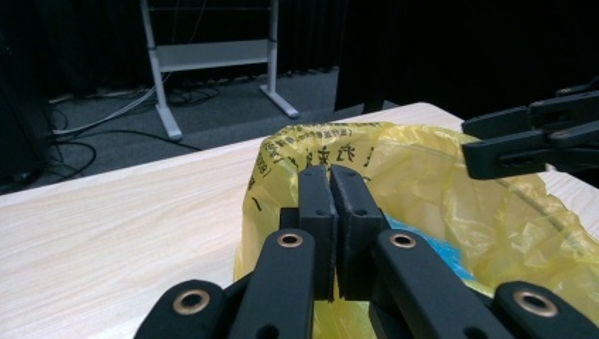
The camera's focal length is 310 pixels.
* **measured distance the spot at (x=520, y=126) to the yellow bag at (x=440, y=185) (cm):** 6
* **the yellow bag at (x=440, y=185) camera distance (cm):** 23
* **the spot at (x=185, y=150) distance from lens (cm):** 162
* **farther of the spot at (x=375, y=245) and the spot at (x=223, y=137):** spot at (x=223, y=137)
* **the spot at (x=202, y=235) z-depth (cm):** 34
